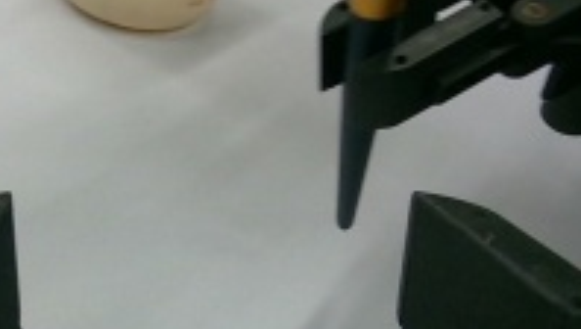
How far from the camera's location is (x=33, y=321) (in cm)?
21.6

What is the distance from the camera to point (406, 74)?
0.544ft

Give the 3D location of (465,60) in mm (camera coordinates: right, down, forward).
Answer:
(43, -26, 175)

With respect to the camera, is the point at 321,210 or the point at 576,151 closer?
the point at 321,210

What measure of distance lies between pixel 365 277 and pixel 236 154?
0.283ft

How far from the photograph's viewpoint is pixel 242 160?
31.8 cm

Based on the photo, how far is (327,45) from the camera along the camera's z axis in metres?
0.181

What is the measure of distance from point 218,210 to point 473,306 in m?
0.208

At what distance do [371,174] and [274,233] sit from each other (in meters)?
0.076

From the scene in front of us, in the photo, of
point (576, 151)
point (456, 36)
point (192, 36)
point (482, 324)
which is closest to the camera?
point (482, 324)

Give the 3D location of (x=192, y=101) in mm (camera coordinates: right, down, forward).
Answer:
(-53, -34, 339)

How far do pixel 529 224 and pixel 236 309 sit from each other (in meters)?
0.177

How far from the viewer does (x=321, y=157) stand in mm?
340

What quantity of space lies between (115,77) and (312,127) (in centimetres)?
10.9

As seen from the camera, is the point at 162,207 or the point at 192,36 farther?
the point at 192,36

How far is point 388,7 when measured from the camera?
6.37 inches

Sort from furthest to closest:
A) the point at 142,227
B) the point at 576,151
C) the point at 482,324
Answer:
the point at 576,151 > the point at 142,227 > the point at 482,324

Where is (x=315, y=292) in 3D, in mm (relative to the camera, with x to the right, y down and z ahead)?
(10, 54, 273)

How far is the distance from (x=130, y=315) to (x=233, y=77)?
0.172m

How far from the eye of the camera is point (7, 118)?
0.284 metres

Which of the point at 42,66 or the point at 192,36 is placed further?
the point at 192,36

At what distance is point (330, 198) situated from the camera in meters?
0.319

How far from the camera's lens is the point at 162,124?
317 millimetres
